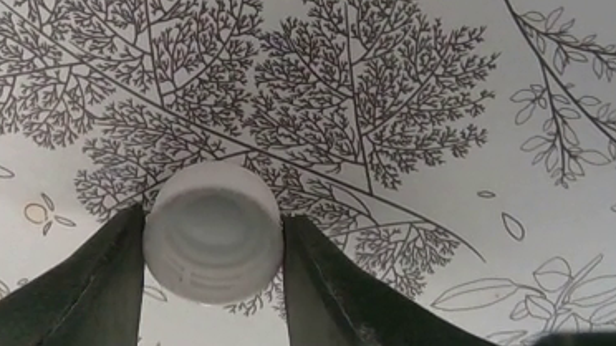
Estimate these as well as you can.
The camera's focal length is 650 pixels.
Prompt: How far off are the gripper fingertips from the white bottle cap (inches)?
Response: The Euclidean distance from the gripper fingertips to the white bottle cap is 0.5 inches.

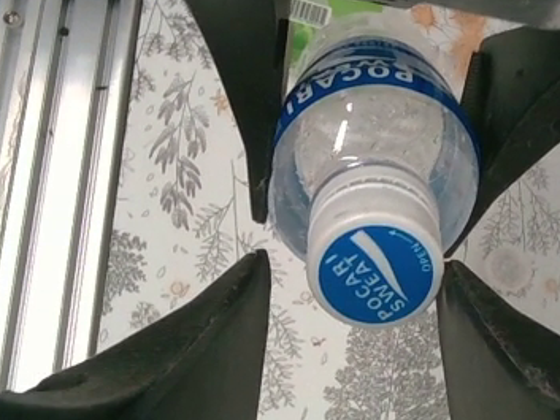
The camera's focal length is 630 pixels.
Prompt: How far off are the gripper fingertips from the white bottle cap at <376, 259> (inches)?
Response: The Euclidean distance from the gripper fingertips to the white bottle cap at <376, 259> is 0.8 inches.

